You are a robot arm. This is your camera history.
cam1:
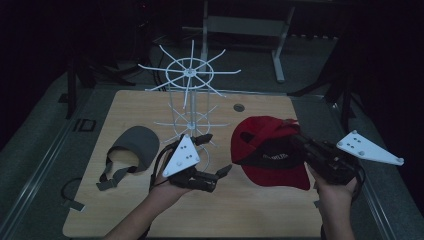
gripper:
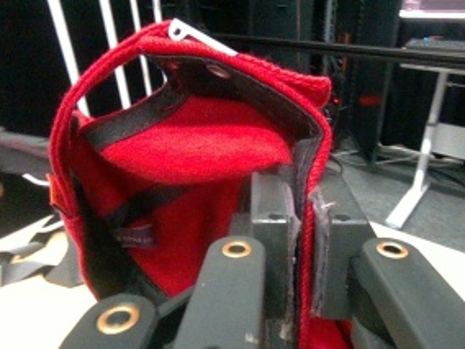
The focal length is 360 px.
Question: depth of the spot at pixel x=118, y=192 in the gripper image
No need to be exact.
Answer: around 7 inches

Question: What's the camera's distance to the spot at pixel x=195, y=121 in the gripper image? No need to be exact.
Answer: around 6 inches

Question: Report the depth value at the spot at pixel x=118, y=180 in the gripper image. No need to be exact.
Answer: around 7 inches

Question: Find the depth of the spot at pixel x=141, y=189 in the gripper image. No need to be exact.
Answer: around 7 inches

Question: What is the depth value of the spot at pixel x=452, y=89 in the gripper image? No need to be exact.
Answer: around 70 inches

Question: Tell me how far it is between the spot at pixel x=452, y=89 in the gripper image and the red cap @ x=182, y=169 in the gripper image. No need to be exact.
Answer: around 81 inches

